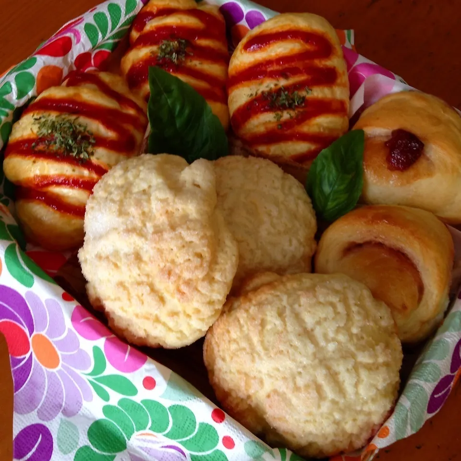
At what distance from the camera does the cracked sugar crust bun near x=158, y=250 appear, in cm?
29.7
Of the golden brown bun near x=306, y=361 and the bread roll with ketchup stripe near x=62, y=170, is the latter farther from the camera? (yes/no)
yes
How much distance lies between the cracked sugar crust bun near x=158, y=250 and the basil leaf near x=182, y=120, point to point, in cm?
8.9
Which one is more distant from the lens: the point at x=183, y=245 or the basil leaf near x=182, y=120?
basil leaf near x=182, y=120
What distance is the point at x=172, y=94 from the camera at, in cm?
35.2
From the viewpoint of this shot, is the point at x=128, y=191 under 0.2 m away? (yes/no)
no
